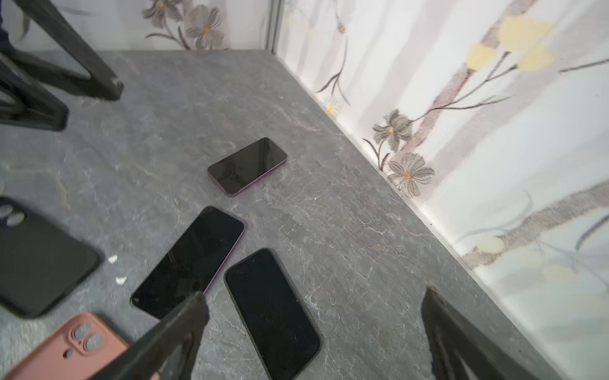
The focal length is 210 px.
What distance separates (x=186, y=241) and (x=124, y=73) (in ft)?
1.31

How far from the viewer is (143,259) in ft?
0.93

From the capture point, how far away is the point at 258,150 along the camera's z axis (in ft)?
1.44

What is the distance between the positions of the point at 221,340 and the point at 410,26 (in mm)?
589

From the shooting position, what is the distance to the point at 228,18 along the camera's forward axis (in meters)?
0.62

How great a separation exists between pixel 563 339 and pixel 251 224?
60.1 centimetres

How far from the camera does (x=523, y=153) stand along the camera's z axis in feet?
1.20

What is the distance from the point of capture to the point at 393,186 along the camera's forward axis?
55.4 cm

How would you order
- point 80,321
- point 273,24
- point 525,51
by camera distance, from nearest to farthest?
point 80,321 < point 525,51 < point 273,24

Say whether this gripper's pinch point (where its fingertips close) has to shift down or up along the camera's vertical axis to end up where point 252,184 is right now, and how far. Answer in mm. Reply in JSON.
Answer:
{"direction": "up", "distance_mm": 46}

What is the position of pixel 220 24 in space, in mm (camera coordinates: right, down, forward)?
(-265, -423, 618)

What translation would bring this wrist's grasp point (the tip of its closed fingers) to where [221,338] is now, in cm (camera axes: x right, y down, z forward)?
(-11.0, 12.9, 16.8)

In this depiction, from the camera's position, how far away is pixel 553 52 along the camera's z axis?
0.31 m

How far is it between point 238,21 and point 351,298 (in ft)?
2.44

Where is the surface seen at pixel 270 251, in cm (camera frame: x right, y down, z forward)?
(-6.5, 10.2, 33.6)

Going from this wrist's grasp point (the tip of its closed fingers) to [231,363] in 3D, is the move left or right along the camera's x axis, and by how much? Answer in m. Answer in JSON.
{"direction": "left", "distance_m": 0.094}

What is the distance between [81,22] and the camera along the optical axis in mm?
457

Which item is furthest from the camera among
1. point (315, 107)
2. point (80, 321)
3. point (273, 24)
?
point (273, 24)

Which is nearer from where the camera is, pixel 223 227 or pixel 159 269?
pixel 159 269

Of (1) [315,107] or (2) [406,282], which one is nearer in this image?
(2) [406,282]

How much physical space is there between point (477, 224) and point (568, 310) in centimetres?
18.3

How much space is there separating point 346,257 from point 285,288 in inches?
4.62

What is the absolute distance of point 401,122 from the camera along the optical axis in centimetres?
50.4

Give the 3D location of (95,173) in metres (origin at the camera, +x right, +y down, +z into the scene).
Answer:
(-0.327, -0.012, 0.324)

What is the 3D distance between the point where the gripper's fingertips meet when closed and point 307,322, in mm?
244

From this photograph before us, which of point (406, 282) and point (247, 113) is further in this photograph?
point (247, 113)

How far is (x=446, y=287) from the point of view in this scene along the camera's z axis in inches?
15.96
